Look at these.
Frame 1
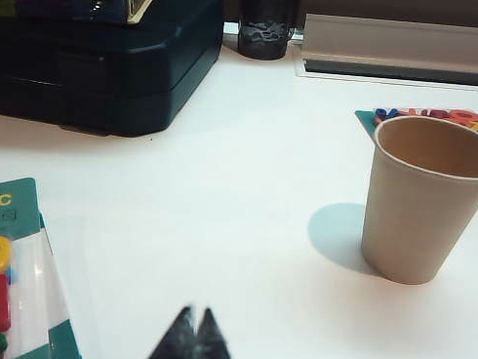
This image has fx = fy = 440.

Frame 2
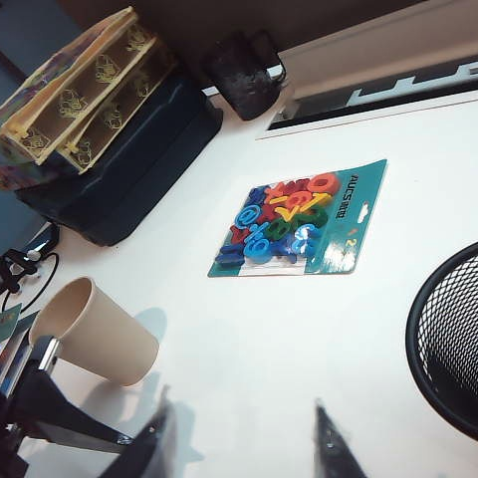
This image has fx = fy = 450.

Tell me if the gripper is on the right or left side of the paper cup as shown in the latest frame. right
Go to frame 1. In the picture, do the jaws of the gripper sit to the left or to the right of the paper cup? left
